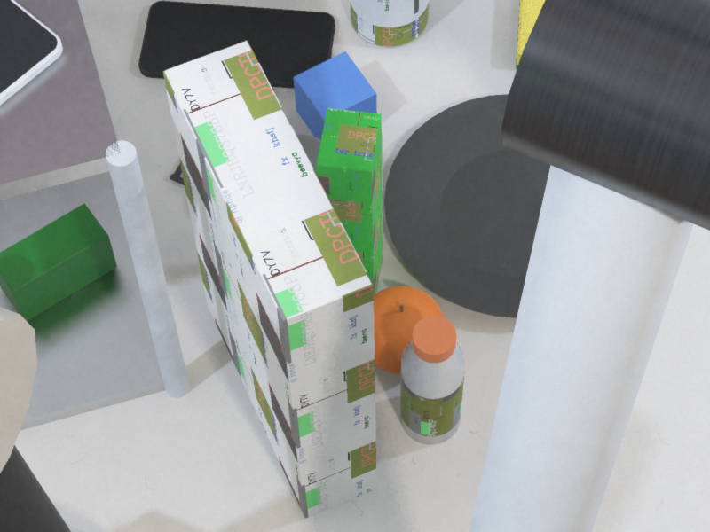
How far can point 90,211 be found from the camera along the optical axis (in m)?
1.411

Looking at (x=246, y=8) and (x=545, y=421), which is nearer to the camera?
(x=545, y=421)

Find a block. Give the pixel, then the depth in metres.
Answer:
[332, 91], 1.423 metres

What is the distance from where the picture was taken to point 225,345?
136.6 centimetres

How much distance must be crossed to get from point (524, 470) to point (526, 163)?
66.5 centimetres

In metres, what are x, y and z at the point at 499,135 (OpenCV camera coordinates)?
(0.117, -0.106, 1.448)

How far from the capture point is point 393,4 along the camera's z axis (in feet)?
4.749

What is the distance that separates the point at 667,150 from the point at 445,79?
889 mm

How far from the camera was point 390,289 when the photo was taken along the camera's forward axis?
1330 mm

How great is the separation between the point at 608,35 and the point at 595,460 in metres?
0.245

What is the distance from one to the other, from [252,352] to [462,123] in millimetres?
325

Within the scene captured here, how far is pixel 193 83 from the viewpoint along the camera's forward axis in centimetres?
110.8

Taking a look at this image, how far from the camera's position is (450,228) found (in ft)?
4.630

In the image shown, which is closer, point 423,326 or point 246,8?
point 423,326

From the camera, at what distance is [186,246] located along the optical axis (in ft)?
4.632

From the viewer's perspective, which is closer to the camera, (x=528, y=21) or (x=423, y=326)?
(x=423, y=326)

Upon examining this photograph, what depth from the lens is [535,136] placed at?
628mm

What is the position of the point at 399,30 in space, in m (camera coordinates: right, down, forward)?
(0.037, -0.195, 1.479)
